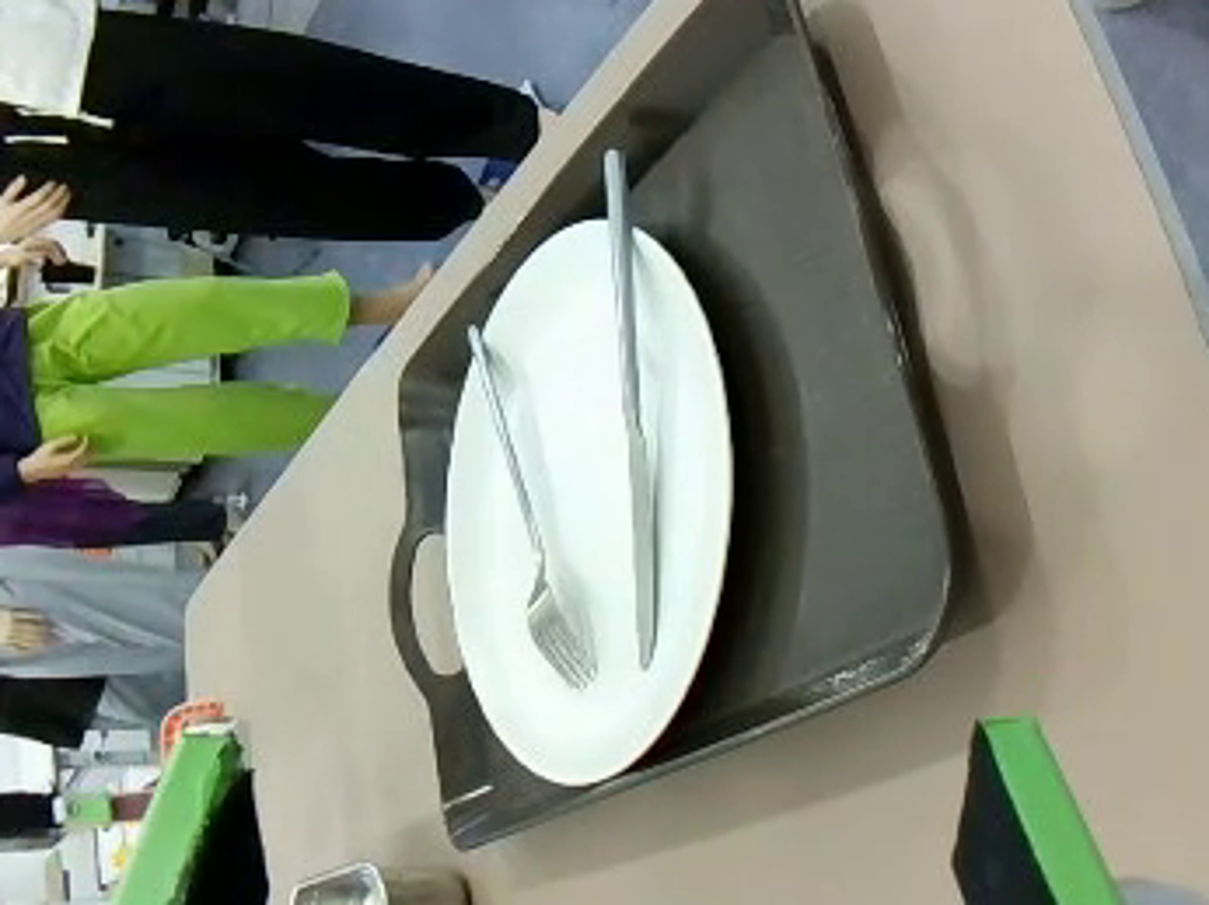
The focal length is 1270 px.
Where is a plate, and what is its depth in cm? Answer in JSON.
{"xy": [546, 330], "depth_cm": 62.5}
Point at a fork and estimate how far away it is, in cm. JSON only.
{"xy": [553, 634], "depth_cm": 59.7}
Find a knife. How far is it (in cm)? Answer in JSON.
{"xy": [616, 165], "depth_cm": 53.9}
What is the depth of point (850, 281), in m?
0.460
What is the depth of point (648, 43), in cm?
60.2
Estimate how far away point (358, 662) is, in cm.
86.9
